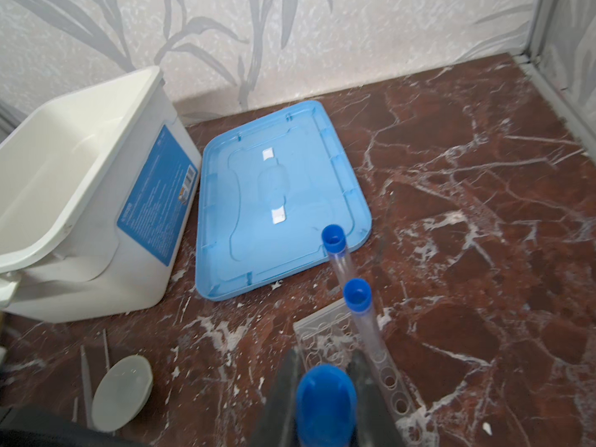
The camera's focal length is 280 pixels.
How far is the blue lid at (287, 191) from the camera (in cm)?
42.8
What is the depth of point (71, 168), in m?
0.491
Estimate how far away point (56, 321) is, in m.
0.397
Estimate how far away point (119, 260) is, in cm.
32.4
